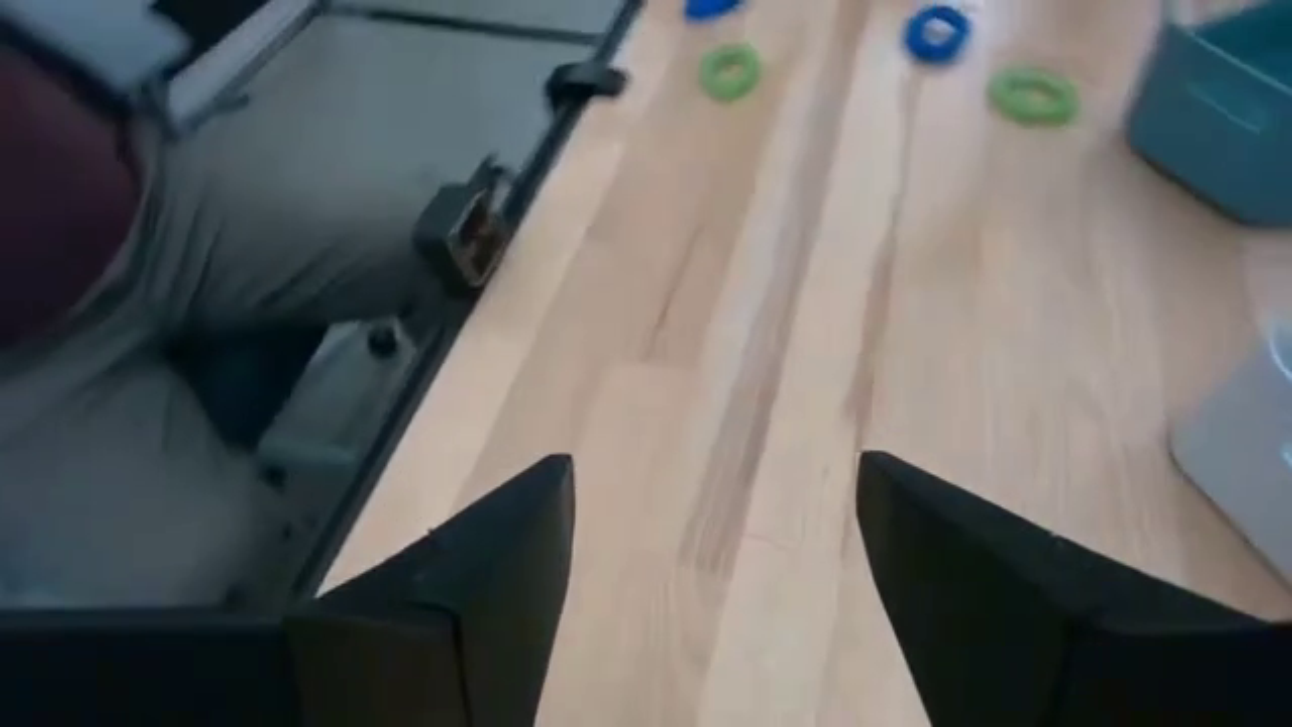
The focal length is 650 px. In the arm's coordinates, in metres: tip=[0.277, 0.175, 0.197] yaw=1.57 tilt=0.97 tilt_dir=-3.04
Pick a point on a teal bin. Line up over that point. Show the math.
Teal bin: at (1208, 118)
Spot straight below the gripper: (739, 674)
Error right in the picture ≈ 0.282 m
Error up in the picture ≈ 0.271 m
Picture right, in the arm's axes = (cos(yaw), sin(yaw)) = (cos(1.57), sin(1.57)) = (0.001, 1.000)
Picture up, in the arm's axes = (-sin(yaw), cos(yaw)) = (-1.000, 0.001)
Move = error right × picture right + error up × picture up = 0.282 × (0.001, 1.000) + 0.271 × (-1.000, 0.001) = (-0.271, 0.282) m
New position = tip + move = (0.277, 0.175) + (-0.271, 0.282) = (0.006, 0.457) m
Distance to move = √((-0.271)² + 0.282²) = 0.391 m
Lined up before the move (within 0.02 m)? 0.391 ≥ 0.02, so no
